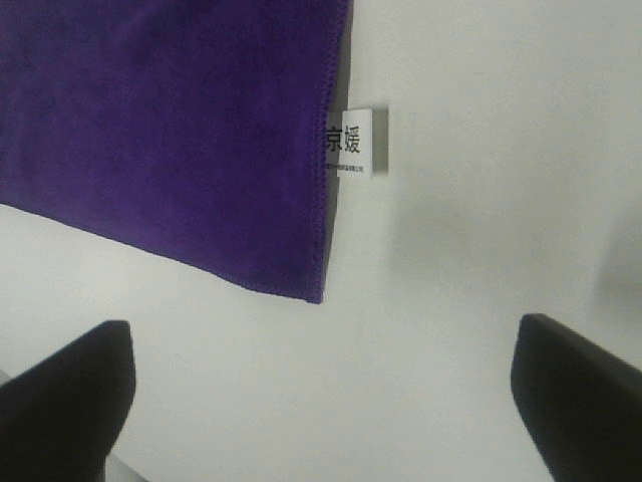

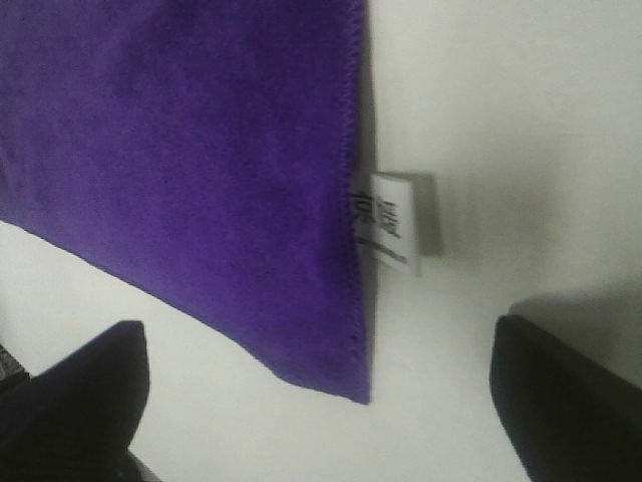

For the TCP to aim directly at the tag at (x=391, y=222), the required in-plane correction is 0.6 inches to the right and 1.2 inches up.
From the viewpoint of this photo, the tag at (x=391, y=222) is 4.5 inches away.
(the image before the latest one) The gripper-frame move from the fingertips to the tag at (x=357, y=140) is 0.5 inches to the right, 1.5 inches up and 2.7 inches forward.
